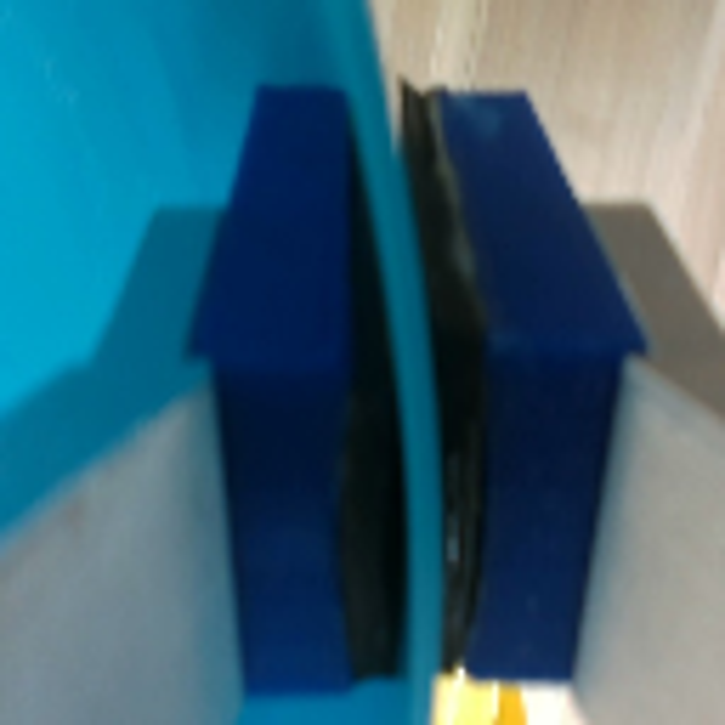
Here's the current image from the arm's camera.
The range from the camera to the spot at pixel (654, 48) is 52cm.
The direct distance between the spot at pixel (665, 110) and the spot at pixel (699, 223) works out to 7cm.
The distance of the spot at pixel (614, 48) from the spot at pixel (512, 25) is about 8cm.
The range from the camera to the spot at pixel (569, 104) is 52cm.
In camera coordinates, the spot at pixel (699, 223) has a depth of 52cm.
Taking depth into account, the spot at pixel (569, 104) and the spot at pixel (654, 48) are 7cm apart.
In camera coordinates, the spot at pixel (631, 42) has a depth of 52cm.
